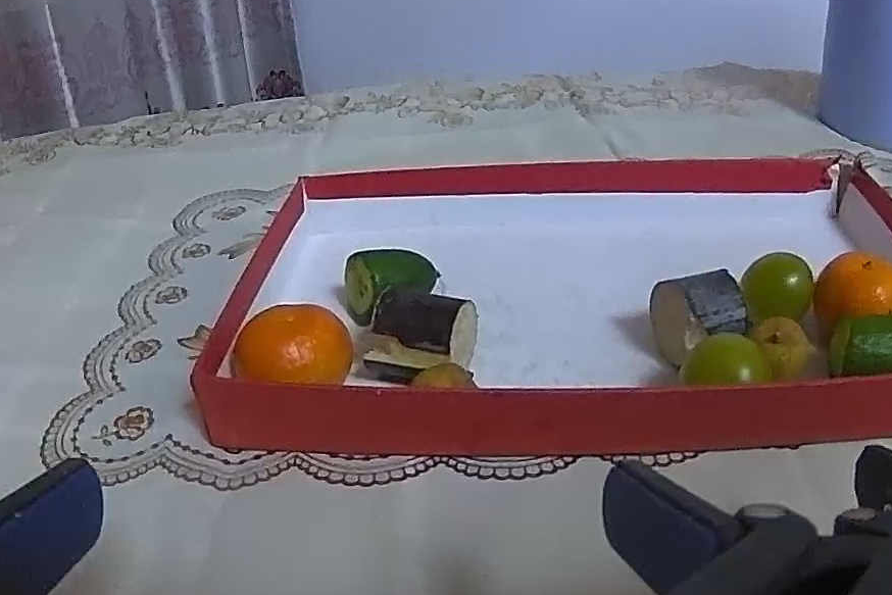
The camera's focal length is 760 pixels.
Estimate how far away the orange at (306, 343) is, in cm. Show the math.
True size ≈ 4.4 cm
Opposite edges: (236, 341), (352, 345)
Size in pixels = √((352 - 236)² + (345 - 341)²) = 116 px
Depth = focal length · true size / size in pixels = 760 · 4.4 / 116 = 28.8 cm
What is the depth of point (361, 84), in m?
1.356
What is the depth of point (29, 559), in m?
0.107
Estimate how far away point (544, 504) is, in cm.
23.6
